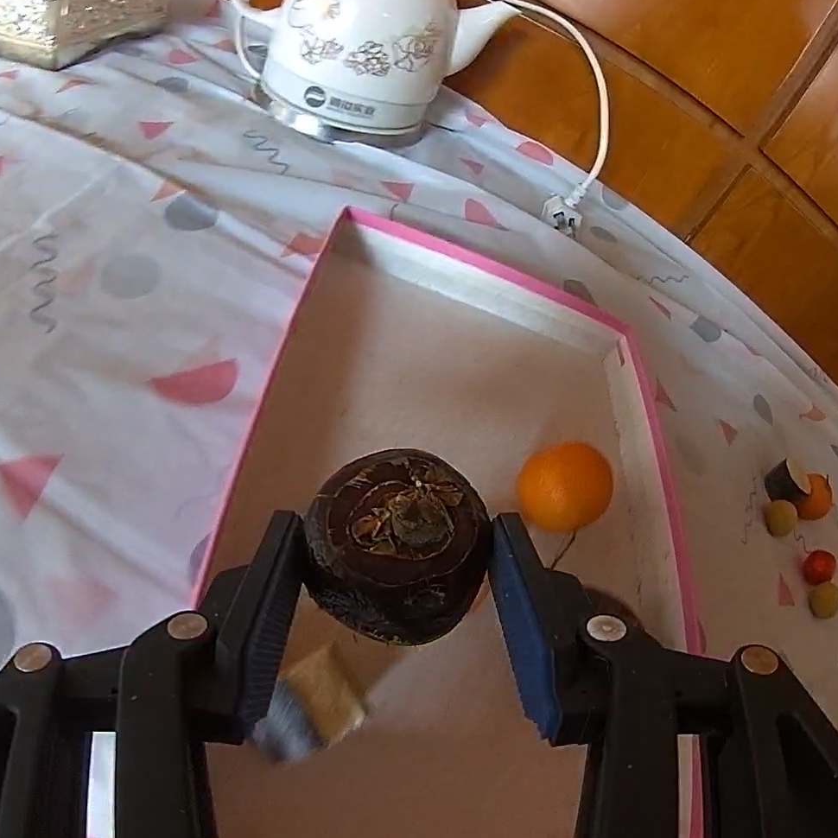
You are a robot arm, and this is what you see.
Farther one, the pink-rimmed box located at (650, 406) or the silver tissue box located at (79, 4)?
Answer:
silver tissue box
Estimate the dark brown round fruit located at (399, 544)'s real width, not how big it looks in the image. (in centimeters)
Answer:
4.1
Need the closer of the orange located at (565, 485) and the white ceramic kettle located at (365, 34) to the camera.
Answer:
orange
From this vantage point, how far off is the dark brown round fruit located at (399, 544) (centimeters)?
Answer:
10.5
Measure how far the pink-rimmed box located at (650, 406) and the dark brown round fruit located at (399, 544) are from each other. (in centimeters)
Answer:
20.7
